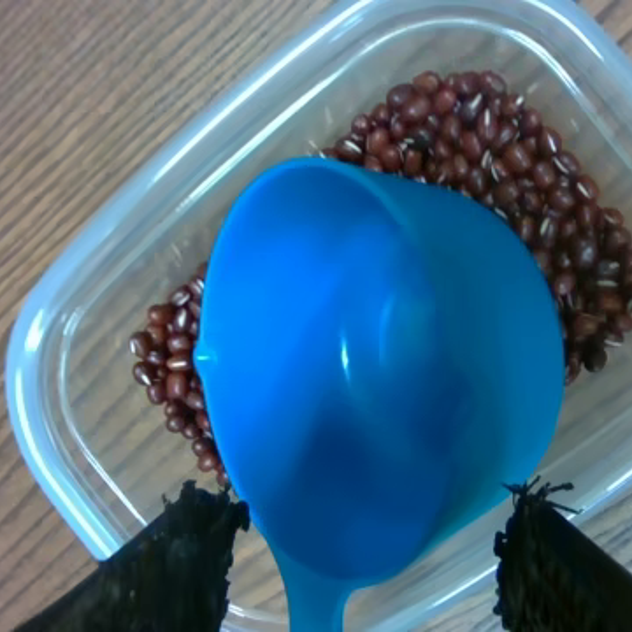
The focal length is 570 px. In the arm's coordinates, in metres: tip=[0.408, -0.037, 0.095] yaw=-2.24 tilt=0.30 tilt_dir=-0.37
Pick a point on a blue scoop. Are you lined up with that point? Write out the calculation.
Blue scoop: at (381, 343)
Going straight down, the gripper lands at: (392, 421)
Gap right in the image ≈ -0.003 m
Gap up in the image ≈ 0.019 m
Image right, in the arm's axes = (cos(yaw), sin(yaw)) = (cos(-2.24), sin(-2.24)) = (-0.620, -0.784)
Image up, in the arm's axes = (-sin(yaw), cos(yaw)) = (0.784, -0.620)
Move = gap right · image right + gap up · image up = -0.003 · (-0.620, -0.784) + 0.019 · (0.784, -0.620) = (0.017, -0.009) m
Target = tip + move = (0.408, -0.037) + (0.017, -0.009) = (0.425, -0.046) m
Distance to move = √(0.017² + (-0.009)²) = 0.019 m
Lined up (within 0.02 m)? 0.019 < 0.02, so yes
